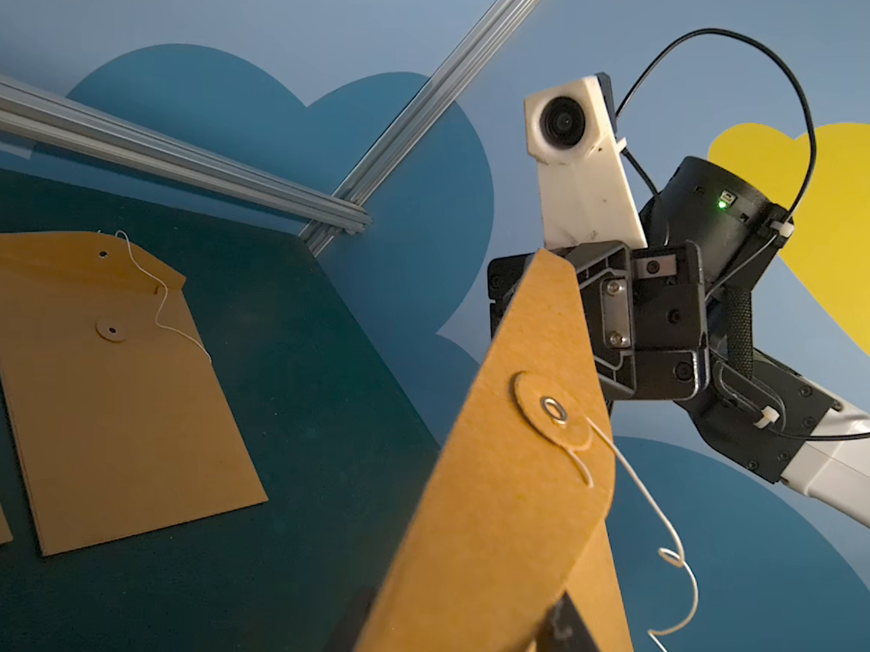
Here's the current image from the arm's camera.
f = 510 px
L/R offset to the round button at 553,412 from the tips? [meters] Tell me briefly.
About 0.019 metres to the right.
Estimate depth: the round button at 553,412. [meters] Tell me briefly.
It's roughly 0.105 metres from the lens.
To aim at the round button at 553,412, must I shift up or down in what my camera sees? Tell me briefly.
The answer is up.
